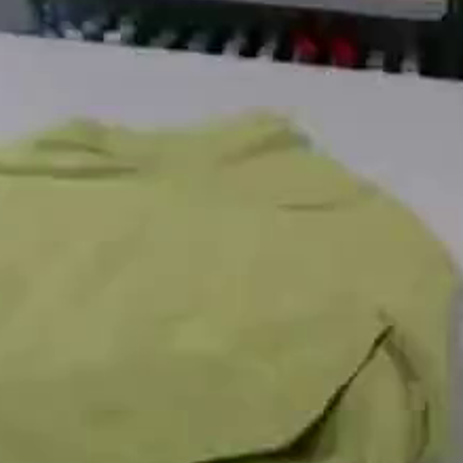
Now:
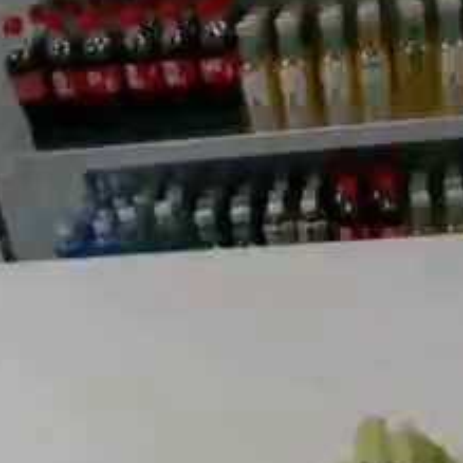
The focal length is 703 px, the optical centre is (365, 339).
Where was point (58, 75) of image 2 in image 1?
out of view
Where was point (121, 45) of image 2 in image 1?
out of view
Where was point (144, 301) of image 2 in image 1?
[110, 83]
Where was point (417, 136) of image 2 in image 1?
[382, 10]
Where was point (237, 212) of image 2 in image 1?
hidden
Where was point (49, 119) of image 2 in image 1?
out of view
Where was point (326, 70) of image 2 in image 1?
out of view
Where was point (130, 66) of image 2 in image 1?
out of view
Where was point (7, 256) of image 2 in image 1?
out of view
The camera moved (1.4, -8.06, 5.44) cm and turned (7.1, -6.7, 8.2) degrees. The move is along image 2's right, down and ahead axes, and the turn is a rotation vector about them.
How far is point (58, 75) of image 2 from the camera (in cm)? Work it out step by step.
Match in image 1: out of view, so can't triangulate
Estimated depth ≈ 127.5 cm
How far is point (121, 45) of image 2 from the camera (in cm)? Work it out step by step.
Match in image 1: out of view, so can't triangulate
Estimated depth ≈ 125.7 cm
